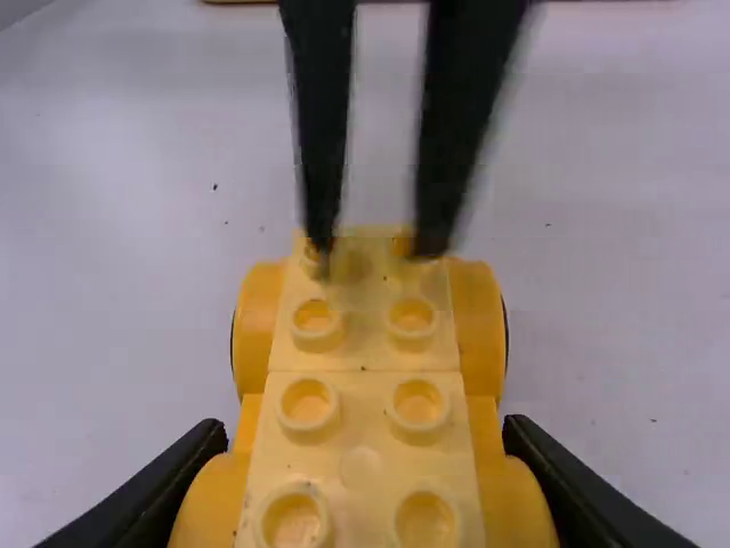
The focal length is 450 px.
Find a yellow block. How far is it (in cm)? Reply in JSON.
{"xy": [363, 457], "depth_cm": 6.5}
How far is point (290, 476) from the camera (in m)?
0.06
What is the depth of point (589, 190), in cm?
17.0
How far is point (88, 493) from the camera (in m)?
0.10
